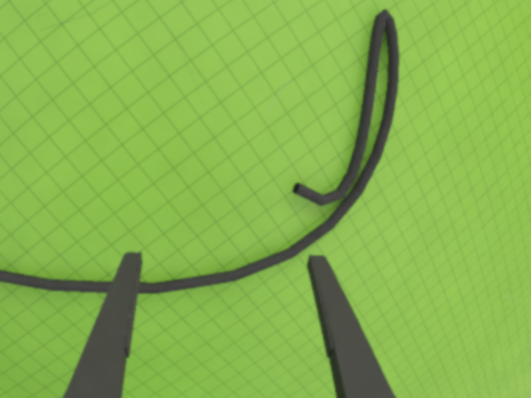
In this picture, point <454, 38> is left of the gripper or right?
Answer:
right
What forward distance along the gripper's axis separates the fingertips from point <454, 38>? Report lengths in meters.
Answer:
0.124 m
